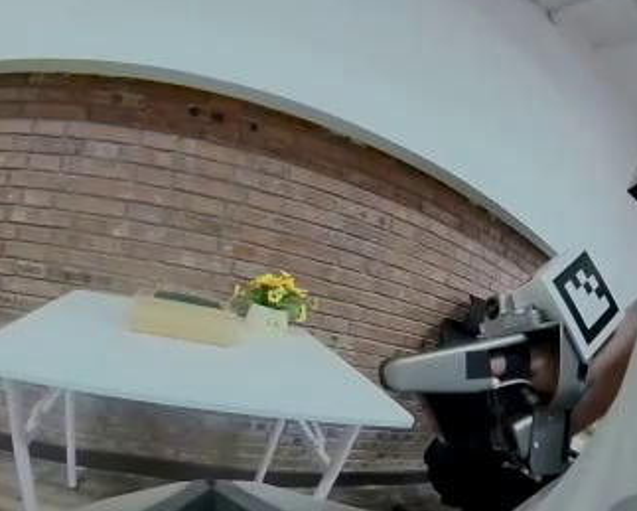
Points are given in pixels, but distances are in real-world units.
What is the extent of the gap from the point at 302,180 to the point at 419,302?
699 mm

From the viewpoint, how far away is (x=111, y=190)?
2.604 ft

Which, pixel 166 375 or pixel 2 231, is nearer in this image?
pixel 166 375

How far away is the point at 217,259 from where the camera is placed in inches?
37.16

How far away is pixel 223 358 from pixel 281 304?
1.073 feet

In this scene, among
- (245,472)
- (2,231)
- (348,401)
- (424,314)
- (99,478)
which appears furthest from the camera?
(424,314)

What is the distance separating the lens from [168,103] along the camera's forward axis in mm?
867

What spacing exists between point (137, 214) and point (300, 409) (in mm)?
770

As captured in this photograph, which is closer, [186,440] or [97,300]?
[97,300]

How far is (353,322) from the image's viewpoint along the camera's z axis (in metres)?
1.18

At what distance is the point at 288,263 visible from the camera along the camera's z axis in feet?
3.45

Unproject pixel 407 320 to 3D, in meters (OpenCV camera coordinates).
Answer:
(0.382, 0.260, 1.292)

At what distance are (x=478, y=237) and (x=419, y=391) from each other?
1425 millimetres

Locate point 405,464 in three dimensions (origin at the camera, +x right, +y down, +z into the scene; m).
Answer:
(0.563, 1.107, 1.459)

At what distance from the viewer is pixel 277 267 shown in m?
1.03

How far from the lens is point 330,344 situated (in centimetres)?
113.9

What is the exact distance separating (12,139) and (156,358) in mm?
916

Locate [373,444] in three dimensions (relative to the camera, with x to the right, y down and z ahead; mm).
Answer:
(330, 908, 1341)

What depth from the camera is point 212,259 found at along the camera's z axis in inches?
36.82

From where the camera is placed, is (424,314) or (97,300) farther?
(424,314)

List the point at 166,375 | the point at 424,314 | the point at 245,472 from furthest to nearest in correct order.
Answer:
the point at 424,314 > the point at 245,472 > the point at 166,375

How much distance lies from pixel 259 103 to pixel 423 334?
110.6 cm

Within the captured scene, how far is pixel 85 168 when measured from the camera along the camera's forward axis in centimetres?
75.7
